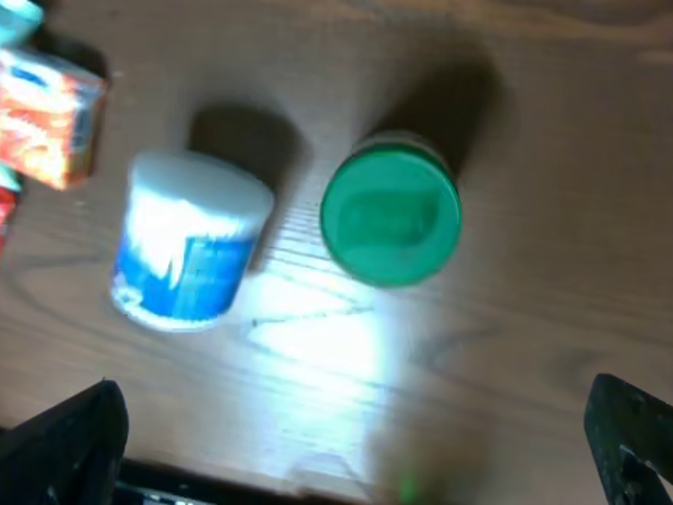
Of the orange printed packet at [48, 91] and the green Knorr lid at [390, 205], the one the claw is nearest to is the green Knorr lid.
